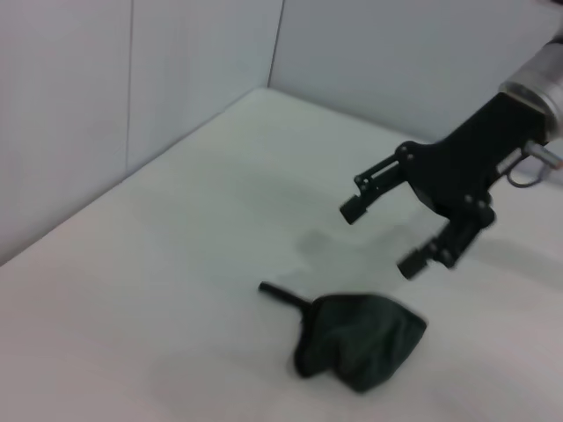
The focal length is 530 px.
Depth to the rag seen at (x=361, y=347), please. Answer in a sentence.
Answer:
It's roughly 42.7 centimetres from the lens.
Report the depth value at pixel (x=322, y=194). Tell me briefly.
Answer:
66.4 centimetres.
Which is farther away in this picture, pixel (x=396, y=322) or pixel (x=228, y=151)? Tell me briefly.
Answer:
Probably pixel (x=228, y=151).
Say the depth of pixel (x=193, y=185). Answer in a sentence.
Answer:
Its depth is about 62.3 centimetres.
